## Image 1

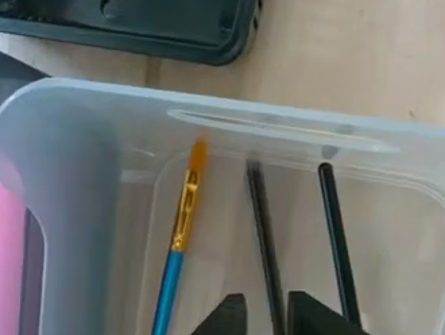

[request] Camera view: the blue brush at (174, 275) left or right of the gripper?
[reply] left
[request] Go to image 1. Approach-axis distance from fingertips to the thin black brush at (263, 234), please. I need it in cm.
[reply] 6
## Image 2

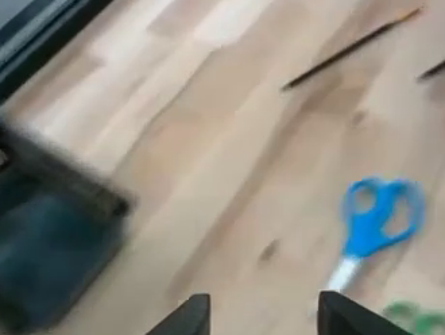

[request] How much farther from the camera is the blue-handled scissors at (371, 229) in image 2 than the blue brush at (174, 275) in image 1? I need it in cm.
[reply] 14
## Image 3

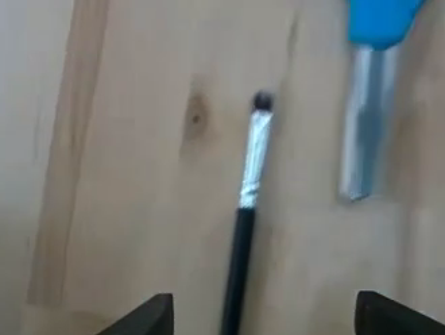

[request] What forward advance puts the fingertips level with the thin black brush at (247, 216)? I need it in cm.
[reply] 3
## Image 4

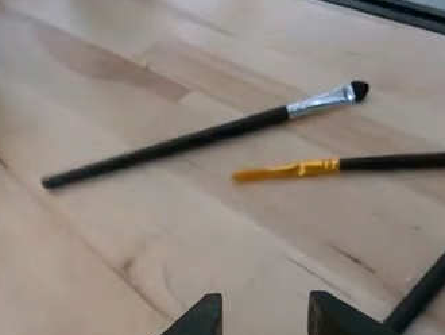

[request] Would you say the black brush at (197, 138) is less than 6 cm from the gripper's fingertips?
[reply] no
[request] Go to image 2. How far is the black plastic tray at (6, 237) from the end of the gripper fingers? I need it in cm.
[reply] 29
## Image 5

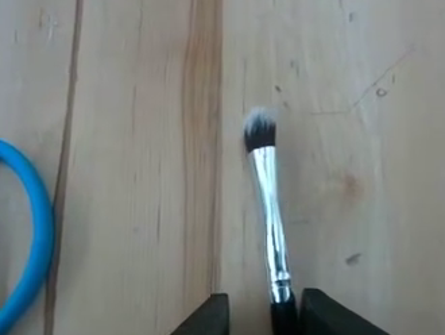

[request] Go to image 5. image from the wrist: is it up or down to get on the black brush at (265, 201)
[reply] up
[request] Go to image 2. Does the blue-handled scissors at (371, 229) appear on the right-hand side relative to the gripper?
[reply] yes
